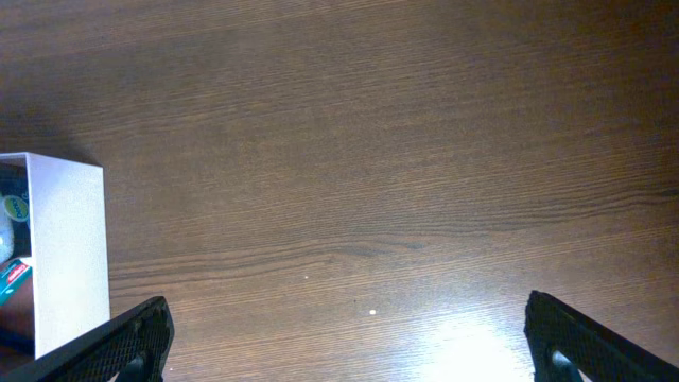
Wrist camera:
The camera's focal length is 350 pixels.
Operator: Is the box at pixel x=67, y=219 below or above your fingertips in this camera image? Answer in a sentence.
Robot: The box at pixel x=67, y=219 appears above the fingertips in the camera image.
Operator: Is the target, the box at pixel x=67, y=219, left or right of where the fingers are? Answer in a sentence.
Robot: Pretty sure it's left.
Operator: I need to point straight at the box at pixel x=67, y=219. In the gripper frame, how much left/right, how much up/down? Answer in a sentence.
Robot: Go 246 millimeters to the left and 81 millimeters down.
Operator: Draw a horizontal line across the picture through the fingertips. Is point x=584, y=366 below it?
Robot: Yes.
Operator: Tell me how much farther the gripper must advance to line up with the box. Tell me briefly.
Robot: Close to 197 millimeters.
